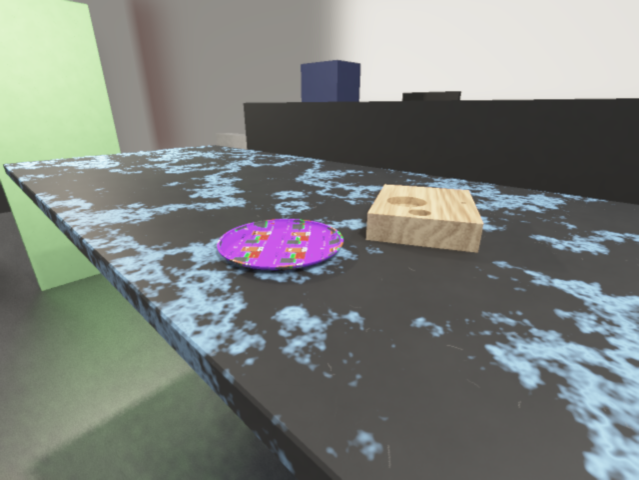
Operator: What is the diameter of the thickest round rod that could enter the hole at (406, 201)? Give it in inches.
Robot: 2.1
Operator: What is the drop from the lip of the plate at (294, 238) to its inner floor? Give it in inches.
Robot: 0.3
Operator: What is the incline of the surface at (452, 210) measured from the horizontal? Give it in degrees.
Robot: 0
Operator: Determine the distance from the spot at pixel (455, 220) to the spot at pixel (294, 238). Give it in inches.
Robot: 7.4
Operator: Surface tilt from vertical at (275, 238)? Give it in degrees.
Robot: 90
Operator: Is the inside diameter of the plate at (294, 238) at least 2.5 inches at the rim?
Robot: Yes
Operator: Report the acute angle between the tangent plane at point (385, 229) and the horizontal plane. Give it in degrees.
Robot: 90
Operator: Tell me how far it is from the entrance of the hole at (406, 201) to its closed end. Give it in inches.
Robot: 0.4
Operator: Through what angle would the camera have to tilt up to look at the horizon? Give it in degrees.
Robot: 22
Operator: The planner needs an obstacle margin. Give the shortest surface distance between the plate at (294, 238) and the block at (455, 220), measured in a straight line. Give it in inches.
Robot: 1.3
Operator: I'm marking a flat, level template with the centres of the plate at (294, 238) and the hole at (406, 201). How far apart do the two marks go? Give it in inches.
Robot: 7.0
